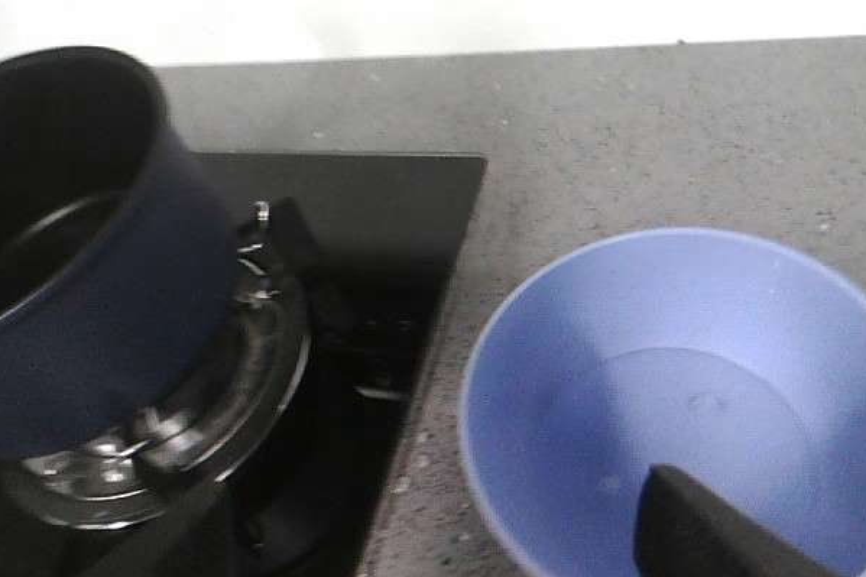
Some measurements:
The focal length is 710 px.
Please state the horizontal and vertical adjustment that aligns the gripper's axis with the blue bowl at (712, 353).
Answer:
11.7 cm right, 4.3 cm down
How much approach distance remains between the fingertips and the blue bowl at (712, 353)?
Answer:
17.6 cm
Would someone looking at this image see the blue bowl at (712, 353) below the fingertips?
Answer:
no
